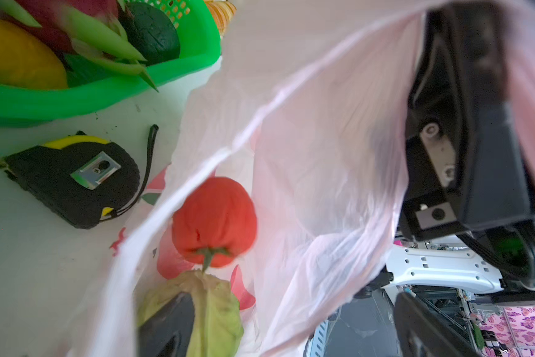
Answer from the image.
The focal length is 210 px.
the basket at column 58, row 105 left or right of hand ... left
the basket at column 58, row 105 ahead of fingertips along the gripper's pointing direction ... 7.9 cm
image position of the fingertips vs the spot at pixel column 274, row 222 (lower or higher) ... lower
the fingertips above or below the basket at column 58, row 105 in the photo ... below
